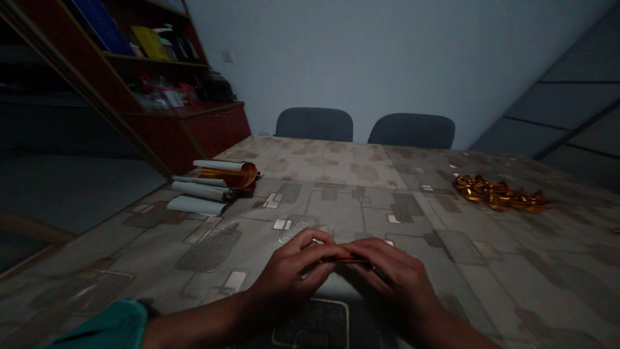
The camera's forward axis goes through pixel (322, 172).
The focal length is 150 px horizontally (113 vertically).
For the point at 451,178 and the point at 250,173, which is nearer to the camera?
the point at 250,173

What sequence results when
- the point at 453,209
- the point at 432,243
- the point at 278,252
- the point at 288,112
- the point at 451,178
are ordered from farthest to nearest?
1. the point at 288,112
2. the point at 451,178
3. the point at 453,209
4. the point at 432,243
5. the point at 278,252

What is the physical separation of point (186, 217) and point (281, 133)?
0.609m

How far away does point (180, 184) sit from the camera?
13.02 inches

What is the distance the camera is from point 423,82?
1109mm

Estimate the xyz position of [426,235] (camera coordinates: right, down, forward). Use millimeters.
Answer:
(210, 169, 307)

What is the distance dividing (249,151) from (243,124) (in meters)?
1.186

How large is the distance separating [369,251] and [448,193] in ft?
1.314

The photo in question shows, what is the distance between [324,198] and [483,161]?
0.721 metres

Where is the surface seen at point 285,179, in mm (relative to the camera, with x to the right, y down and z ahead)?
(-106, 27, 448)

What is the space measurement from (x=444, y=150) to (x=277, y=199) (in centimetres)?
79.5

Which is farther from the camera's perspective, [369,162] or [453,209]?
[369,162]

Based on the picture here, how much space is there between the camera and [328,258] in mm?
184

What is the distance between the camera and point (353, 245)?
0.626ft

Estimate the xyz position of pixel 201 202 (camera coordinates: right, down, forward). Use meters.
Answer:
(-0.264, 0.088, 0.335)

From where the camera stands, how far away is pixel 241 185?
39.2 centimetres

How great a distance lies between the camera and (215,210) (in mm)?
328

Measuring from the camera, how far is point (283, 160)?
0.549 m

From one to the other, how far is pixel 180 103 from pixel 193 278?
158.8 centimetres

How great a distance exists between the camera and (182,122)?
104.4 centimetres

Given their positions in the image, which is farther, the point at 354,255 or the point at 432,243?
the point at 432,243

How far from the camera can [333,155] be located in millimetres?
607

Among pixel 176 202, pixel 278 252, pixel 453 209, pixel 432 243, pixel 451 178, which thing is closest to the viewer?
pixel 278 252
